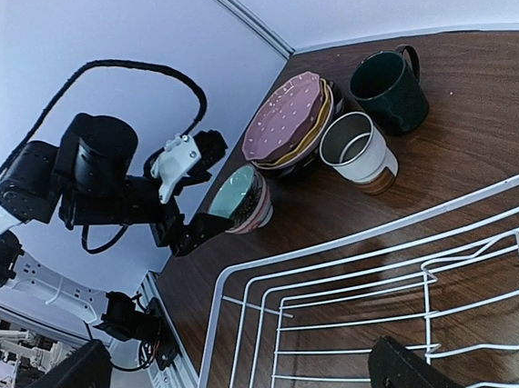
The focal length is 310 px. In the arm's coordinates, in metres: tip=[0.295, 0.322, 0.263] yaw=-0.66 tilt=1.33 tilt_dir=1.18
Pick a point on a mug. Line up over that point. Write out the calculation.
Mug: at (391, 90)
Spot straight below the gripper: (438, 381)
Error right in the picture ≈ 0.100 m (measured in the arm's xy plane; from this camera angle, the point appears left of the landing spot)
Error up in the picture ≈ 0.287 m
Picture right, in the arm's axes = (cos(yaw), sin(yaw)) = (cos(-0.66), sin(-0.66)) = (0.790, -0.613)
Picture up, in the arm's axes = (-sin(yaw), cos(yaw)) = (0.613, 0.790)
Move = error right * picture right + error up * picture up = 0.100 * (0.790, -0.613) + 0.287 * (0.613, 0.790) = (0.255, 0.165) m
Target = tip + move = (0.295, 0.322) + (0.255, 0.165) = (0.550, 0.487) m
Distance to move = sqrt(0.255^2 + 0.165^2) = 0.304 m
Lined up before the move (within 0.02 m)? 0.304 >= 0.02, so no
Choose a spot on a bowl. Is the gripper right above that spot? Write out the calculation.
Bowl: at (242, 201)
Spot straight below the gripper: (438, 381)
Error right in the picture ≈ -0.166 m
Error up in the picture ≈ 0.303 m
Picture right, in the arm's axes = (cos(yaw), sin(yaw)) = (cos(-0.66), sin(-0.66)) = (0.790, -0.613)
Picture up, in the arm's axes = (-sin(yaw), cos(yaw)) = (0.613, 0.790)
Move = error right * picture right + error up * picture up = -0.166 * (0.790, -0.613) + 0.303 * (0.613, 0.790) = (0.055, 0.341) m
Target = tip + move = (0.295, 0.322) + (0.055, 0.341) = (0.350, 0.663) m
Distance to move = sqrt(0.055^2 + 0.341^2) = 0.345 m
Lined up (within 0.02 m)? 0.345 >= 0.02, so no
